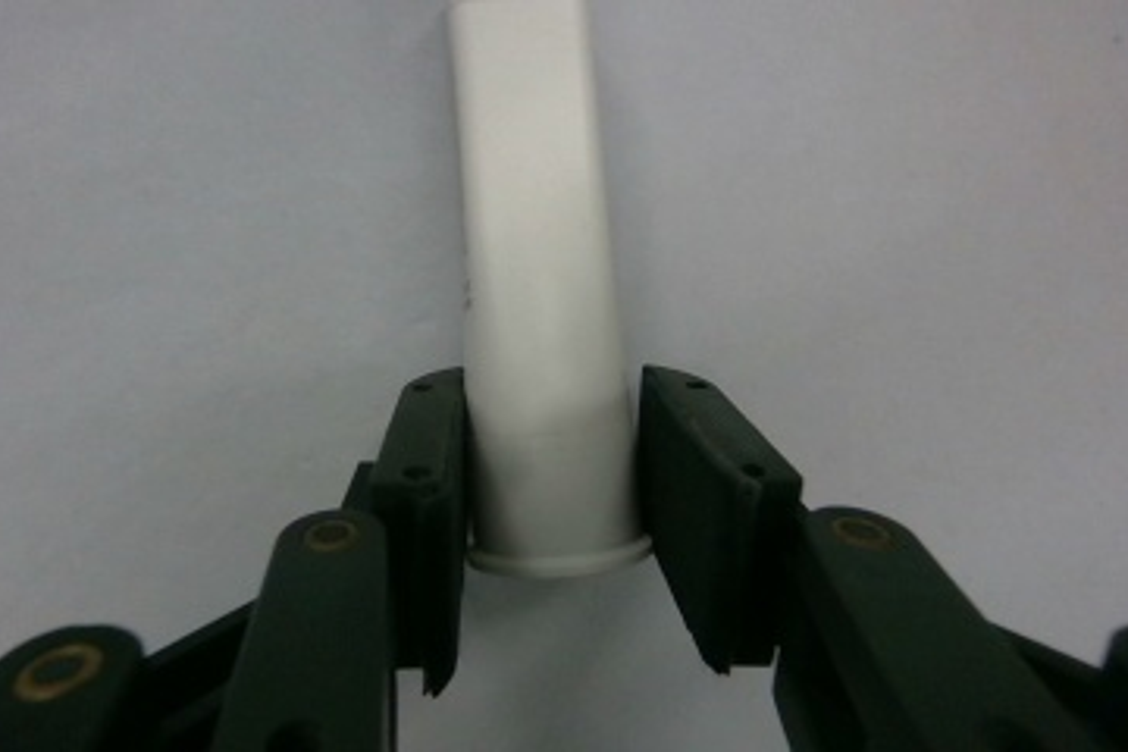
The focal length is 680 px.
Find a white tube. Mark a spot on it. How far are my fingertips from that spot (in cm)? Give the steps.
Where the fingertips would meet: pixel (555, 421), depth ~ 11.4 cm
White tube: pixel (546, 380), depth ~ 8.1 cm
Forward = object depth - fingertip depth = 8.1 - 11.4 = -3.3 cm
Right of the fingertips ~ -0.4 cm
Down from the fingertips ~ -0.7 cm
Total distance = sqrt(forward**2 + right**2 + down**2) = sqrt((-3.3)**2 + (-0.4)**2 + (-0.7)**2) = 3.4 cm
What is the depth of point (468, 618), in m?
0.112
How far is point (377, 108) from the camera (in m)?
0.110
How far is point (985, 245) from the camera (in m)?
0.119
